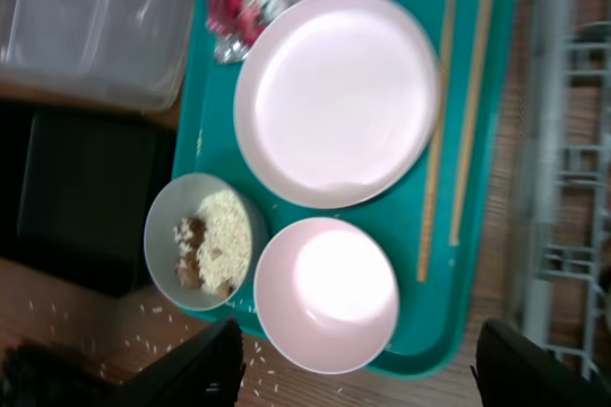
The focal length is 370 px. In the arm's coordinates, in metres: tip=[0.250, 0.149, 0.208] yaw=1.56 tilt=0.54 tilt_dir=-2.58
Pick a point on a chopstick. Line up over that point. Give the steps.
Chopstick: pixel (455, 232)
Going straight down, the gripper lands at: (439, 250)
Offset right in the image ≈ 0.012 m
Offset up in the image ≈ 0.015 m
Image right, in the arm's axes = (cos(yaw), sin(yaw)) = (cos(1.56), sin(1.56)) = (0.011, 1.000)
Image up, in the arm's axes = (-sin(yaw), cos(yaw)) = (-1.000, 0.011)
Move = offset right * image right + offset up * image up = 0.012 * (0.011, 1.000) + 0.015 * (-1.000, 0.011) = (-0.015, 0.012) m
New position = tip + move = (0.250, 0.149) + (-0.015, 0.012) = (0.235, 0.161) m
Length of the move = sqrt((-0.015)^2 + 0.012^2) = 0.019 m
Lined up before moving (within 0.02 m)? 0.019 < 0.02, so yes
